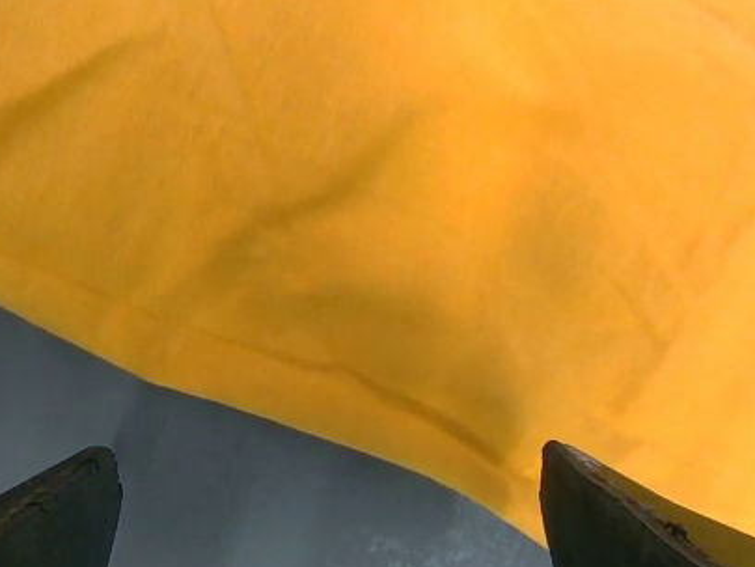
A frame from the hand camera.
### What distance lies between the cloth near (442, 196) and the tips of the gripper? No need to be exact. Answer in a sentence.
The gap between the jaw tips and the cloth near (442, 196) is about 0.06 meters.

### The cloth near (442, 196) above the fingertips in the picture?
Yes.

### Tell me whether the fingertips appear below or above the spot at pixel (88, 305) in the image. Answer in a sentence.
The fingertips appear below the spot at pixel (88, 305) in the image.

